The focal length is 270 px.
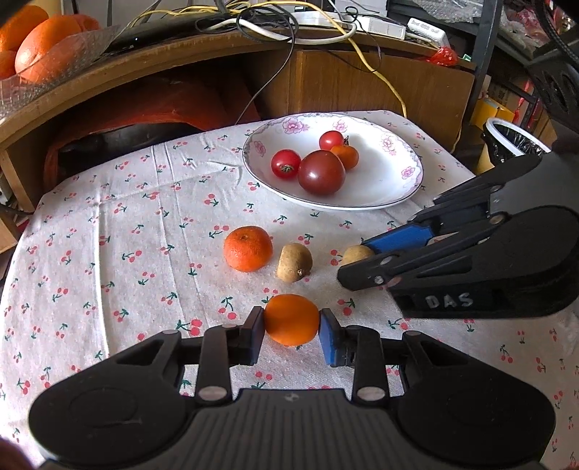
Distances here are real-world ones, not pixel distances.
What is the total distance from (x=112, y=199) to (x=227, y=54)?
0.213 m

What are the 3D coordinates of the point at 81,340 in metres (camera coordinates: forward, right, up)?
(0.145, -0.154, -0.067)

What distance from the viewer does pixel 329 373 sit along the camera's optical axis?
6.04 inches

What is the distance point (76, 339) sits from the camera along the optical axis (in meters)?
0.145

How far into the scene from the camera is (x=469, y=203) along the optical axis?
0.428 feet

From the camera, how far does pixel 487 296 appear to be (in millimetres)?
72

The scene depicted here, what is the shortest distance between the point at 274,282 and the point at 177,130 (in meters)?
0.293

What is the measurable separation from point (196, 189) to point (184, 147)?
8.1cm

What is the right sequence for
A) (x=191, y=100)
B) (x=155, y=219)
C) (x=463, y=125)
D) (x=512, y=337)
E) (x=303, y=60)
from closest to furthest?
(x=512, y=337), (x=155, y=219), (x=303, y=60), (x=191, y=100), (x=463, y=125)

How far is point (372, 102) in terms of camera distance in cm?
38.2

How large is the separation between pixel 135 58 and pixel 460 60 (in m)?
0.589

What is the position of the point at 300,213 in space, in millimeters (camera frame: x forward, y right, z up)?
(244, 9, 34)

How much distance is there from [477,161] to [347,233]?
2.520ft

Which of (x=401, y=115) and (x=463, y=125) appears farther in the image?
(x=463, y=125)

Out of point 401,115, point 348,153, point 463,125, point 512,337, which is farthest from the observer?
point 463,125

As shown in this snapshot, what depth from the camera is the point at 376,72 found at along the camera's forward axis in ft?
1.033

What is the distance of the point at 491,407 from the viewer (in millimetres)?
43

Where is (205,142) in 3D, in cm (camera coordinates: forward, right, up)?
(30.1, -10.5, 13.3)

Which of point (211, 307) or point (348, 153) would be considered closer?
point (211, 307)

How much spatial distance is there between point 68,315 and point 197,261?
0.122 m

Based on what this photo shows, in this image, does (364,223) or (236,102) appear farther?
(236,102)

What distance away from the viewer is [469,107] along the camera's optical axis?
492mm

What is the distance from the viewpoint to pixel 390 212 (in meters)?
0.249
